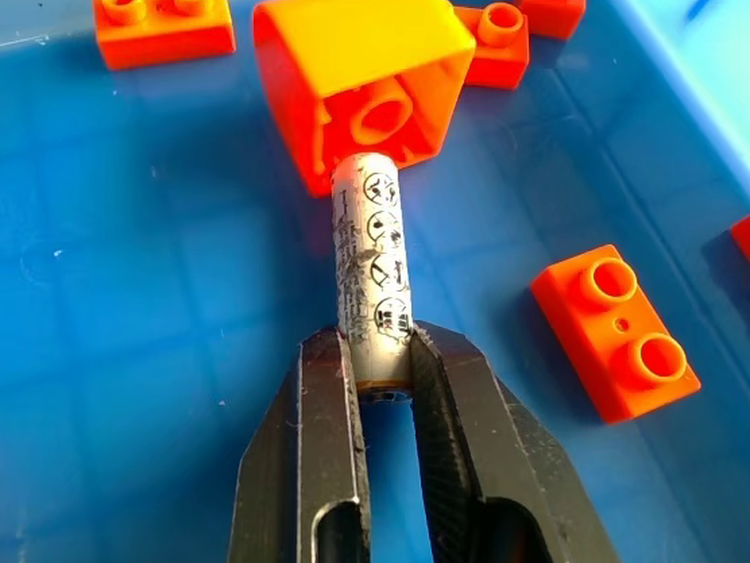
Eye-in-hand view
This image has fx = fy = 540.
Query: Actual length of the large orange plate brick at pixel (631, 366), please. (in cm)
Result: 3.2 cm
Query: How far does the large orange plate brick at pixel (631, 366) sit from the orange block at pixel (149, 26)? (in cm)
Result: 13.2 cm
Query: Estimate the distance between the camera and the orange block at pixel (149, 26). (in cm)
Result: 13.1 cm
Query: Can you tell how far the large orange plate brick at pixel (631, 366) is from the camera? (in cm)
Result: 9.8 cm
